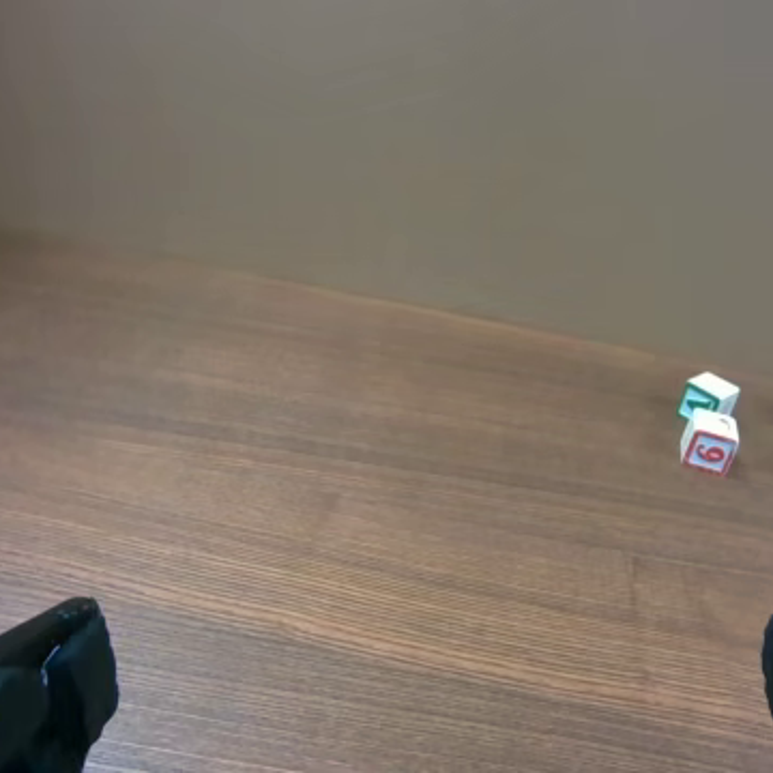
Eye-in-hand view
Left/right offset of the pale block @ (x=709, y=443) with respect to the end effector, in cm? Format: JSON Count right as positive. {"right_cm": 17.1}
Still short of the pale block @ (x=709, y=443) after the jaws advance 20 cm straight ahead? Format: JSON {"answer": true}
